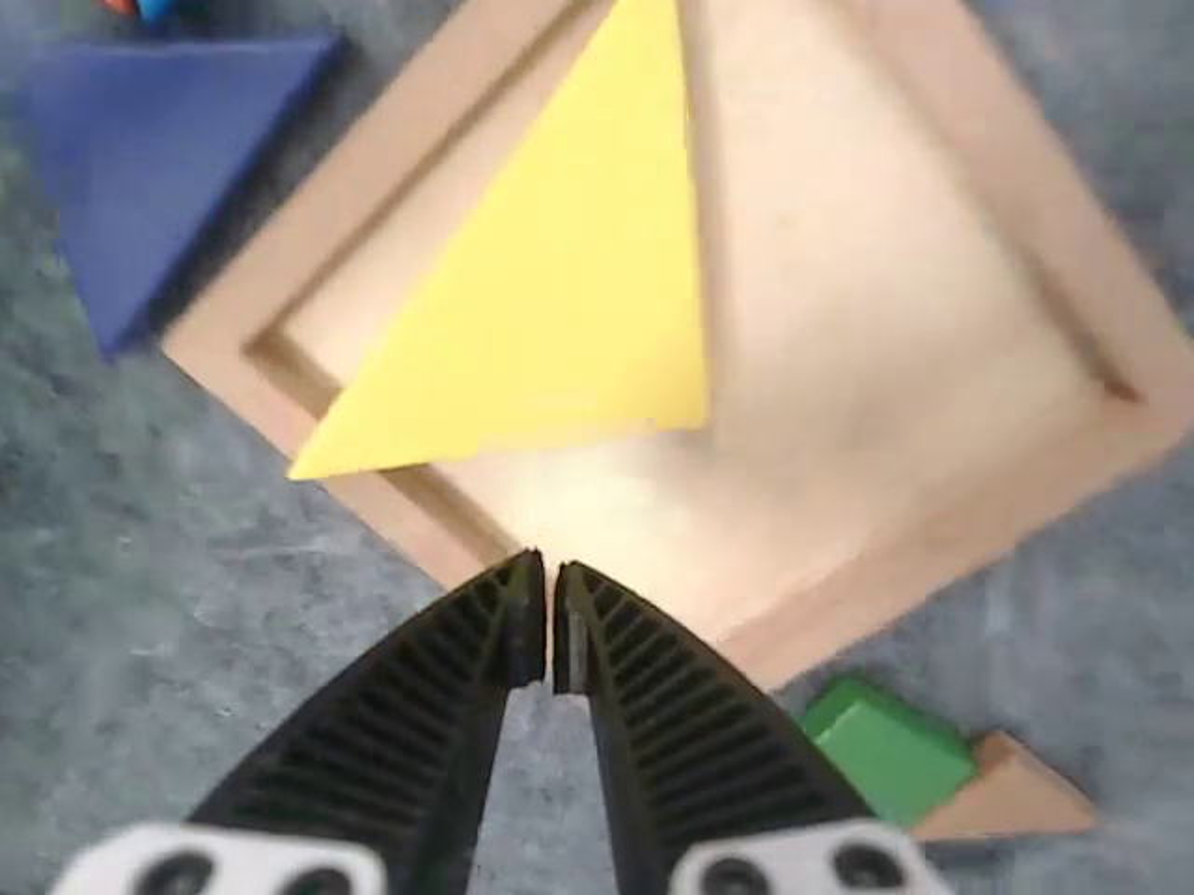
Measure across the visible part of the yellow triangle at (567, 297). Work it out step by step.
Real size ≈ 4.4 cm
Edge pixels: (463, 224), (704, 393)
Apparent size = √((704 − 463)² + (393 − 224)²) = 294 px
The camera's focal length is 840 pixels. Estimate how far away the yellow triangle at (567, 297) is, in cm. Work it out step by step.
Depth = focal length × real size / apparent size = 840 × 4.4 / 294 = 12.6 cm
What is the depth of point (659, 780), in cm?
8.7
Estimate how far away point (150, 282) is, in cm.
13.0
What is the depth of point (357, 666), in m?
0.098
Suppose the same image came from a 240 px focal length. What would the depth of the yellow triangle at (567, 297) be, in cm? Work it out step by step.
Depth = focal length × real size / apparent size = 240 × 4.4 / 294 = 3.6 cm
